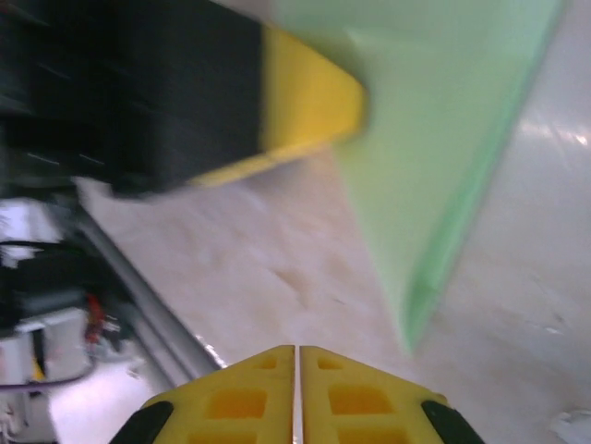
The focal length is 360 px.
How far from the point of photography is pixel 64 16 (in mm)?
90

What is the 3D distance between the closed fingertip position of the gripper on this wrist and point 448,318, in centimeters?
5.3

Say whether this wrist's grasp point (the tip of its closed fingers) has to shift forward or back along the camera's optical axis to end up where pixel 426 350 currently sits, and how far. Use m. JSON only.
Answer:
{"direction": "forward", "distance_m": 0.029}

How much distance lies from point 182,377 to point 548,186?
0.260 meters

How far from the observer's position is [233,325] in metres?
0.206

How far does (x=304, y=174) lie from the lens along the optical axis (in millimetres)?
152

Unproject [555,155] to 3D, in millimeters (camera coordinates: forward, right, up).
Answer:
(90, 65, 17)

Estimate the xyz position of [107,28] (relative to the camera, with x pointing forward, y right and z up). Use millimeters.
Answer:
(104, -55, 57)

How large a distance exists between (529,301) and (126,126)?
129mm

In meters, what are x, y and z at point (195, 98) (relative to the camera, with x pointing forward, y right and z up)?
(0.102, -0.028, 0.036)

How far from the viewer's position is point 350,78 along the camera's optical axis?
0.116m

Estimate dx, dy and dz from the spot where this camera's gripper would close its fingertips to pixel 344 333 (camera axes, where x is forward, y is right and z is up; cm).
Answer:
(5.4, 1.9, -0.8)

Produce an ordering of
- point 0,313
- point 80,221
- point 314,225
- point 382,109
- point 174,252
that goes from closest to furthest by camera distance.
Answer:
point 382,109 → point 314,225 → point 174,252 → point 0,313 → point 80,221

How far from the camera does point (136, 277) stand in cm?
30.7

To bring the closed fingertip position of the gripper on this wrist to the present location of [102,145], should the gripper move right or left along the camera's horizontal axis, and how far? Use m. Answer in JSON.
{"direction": "left", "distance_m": 0.060}

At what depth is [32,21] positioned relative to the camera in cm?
8.4

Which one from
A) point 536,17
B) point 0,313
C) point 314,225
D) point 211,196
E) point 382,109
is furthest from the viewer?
point 0,313

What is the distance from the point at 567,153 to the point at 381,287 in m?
0.069

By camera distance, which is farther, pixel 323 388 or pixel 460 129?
pixel 460 129

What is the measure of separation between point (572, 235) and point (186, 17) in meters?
0.115

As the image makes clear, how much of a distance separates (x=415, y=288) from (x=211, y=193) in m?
0.127

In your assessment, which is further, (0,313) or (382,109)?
(0,313)

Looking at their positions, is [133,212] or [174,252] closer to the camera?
[174,252]

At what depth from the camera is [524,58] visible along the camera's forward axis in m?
0.091

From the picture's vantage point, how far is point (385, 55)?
0.118m

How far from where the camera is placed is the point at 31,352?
724mm
